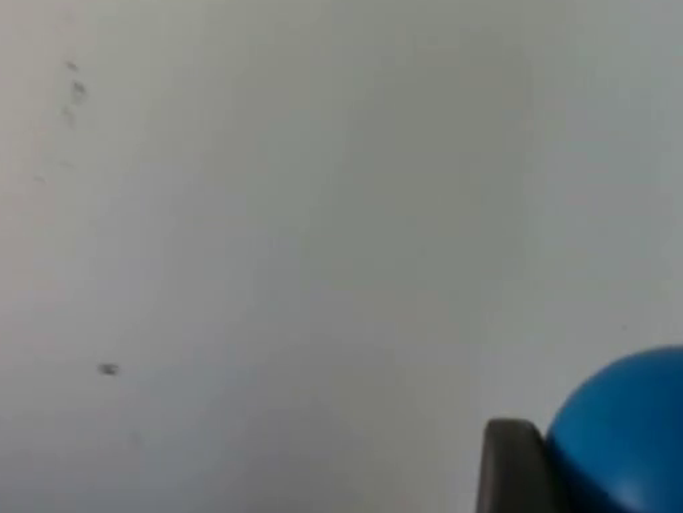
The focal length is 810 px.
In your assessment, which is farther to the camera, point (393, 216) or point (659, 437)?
point (393, 216)

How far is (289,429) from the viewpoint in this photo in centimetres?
23.3

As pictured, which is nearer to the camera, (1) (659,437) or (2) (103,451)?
(1) (659,437)

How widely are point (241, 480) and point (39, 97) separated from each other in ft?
0.395

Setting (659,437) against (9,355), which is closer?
(659,437)

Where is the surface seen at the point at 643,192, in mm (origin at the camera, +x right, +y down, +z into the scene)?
(81, -17, 215)

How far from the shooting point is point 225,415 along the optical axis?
0.234m

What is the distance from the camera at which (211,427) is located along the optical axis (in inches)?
9.25

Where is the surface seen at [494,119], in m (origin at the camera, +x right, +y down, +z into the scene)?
(0.041, -0.037, 0.216)

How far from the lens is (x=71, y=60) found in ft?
0.732

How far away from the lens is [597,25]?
8.26 inches

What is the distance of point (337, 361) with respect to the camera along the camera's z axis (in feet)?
0.752

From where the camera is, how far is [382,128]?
219mm

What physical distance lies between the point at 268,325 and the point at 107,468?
6.4 centimetres

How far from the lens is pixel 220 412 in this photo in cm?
23.4

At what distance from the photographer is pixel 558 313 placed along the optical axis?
0.222 m

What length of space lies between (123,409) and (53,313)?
1.32 inches

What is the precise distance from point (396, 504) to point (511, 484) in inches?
5.68

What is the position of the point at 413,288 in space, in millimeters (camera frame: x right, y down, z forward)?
(20, 9, 224)

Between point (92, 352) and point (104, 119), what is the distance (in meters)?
0.066

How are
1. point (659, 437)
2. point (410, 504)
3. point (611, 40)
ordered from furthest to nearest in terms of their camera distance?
point (410, 504) → point (611, 40) → point (659, 437)

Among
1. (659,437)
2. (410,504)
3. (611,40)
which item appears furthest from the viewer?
(410,504)

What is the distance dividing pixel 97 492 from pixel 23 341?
4.9 centimetres
